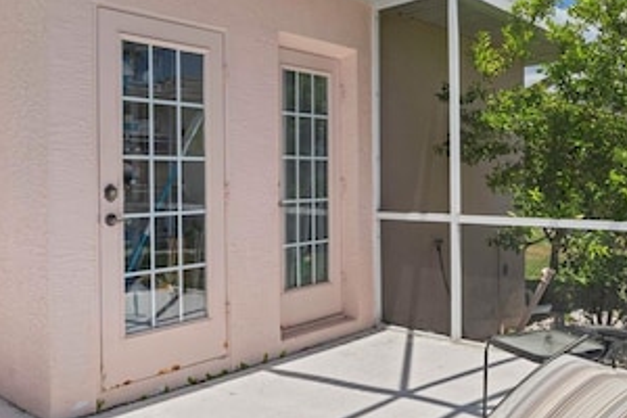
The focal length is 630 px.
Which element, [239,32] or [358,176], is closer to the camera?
[239,32]

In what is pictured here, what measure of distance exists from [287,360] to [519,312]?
210 centimetres

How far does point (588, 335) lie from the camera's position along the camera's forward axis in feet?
10.5

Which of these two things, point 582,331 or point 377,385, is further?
point 377,385

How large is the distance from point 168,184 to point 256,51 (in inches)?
48.4

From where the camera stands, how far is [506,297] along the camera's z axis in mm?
5641

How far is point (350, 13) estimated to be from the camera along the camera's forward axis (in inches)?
221

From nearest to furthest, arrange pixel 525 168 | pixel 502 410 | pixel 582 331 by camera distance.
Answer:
pixel 502 410 → pixel 582 331 → pixel 525 168

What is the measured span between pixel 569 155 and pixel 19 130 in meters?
3.96

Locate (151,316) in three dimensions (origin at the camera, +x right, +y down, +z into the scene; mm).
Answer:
(-1064, 709, 4338)

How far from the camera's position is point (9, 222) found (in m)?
4.10

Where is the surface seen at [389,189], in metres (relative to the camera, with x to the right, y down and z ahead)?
(0.75, -0.20, 6.05)

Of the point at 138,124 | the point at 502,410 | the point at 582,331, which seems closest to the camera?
the point at 502,410

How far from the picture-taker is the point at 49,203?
12.4 ft

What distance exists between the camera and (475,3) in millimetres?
5453

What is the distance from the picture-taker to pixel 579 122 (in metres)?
4.86

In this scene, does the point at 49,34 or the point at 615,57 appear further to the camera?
the point at 615,57

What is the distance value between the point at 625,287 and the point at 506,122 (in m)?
1.63

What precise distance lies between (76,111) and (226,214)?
1.29 m

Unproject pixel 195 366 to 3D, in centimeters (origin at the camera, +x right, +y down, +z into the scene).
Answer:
(-81, 110, 456)

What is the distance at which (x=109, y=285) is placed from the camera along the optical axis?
4.08 meters

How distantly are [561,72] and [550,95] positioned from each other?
0.20 metres

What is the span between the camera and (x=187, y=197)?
4546 mm
